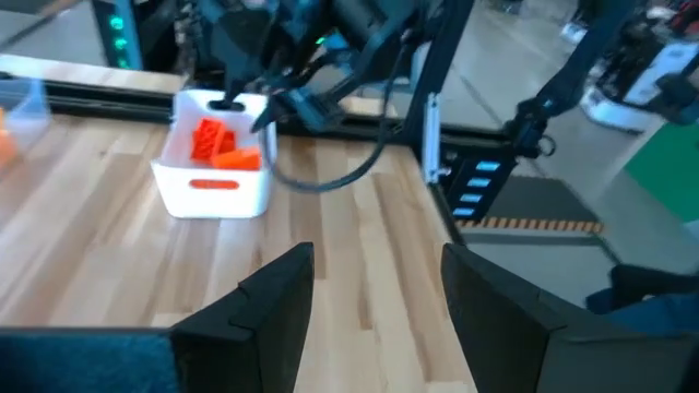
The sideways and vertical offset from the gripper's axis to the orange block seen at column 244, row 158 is 6.6 inches left and 2.5 inches down.
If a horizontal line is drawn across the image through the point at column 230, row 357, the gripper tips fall above it.
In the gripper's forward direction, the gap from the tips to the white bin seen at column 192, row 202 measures 12.2 inches.
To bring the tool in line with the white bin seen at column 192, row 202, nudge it left.
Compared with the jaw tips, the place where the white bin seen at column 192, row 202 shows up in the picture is higher.
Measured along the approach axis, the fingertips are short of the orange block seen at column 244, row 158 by 15.9 inches.
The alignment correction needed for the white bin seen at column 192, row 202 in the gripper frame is 8.2 inches left and 3.8 inches down.
